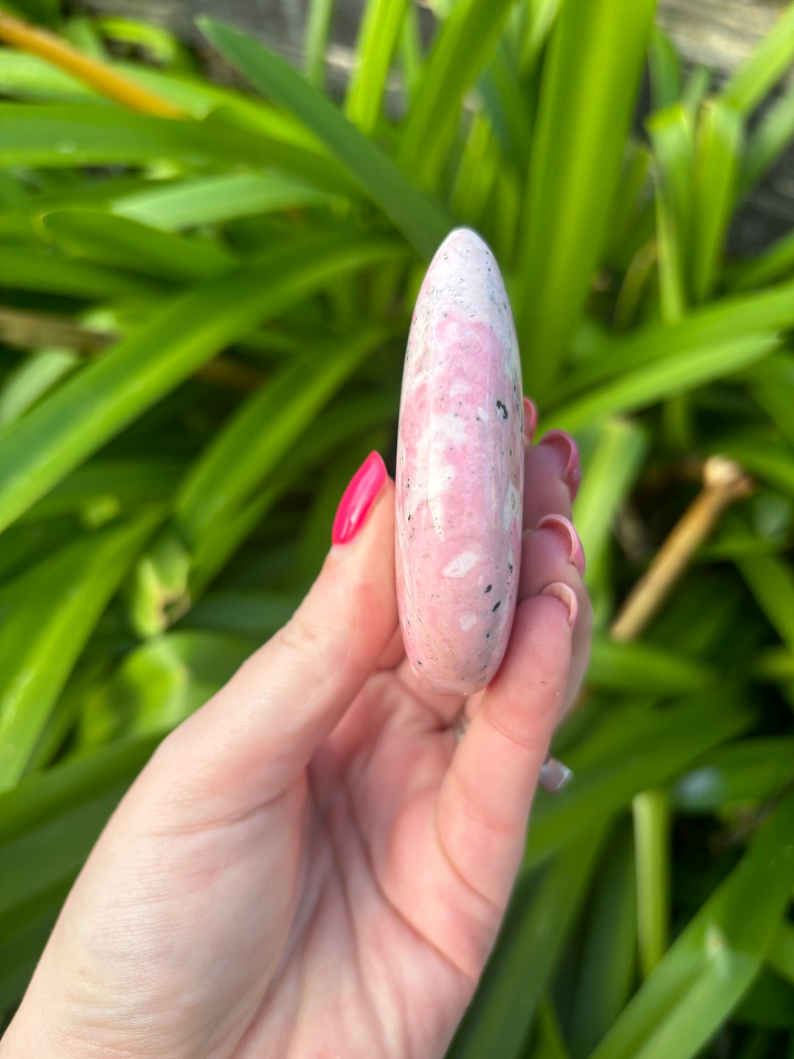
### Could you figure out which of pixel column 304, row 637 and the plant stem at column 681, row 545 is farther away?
the plant stem at column 681, row 545

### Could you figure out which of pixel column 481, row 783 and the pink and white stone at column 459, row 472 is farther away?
pixel column 481, row 783

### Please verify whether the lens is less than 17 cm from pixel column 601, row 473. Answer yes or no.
no

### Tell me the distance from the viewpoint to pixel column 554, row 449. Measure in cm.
20.0 cm

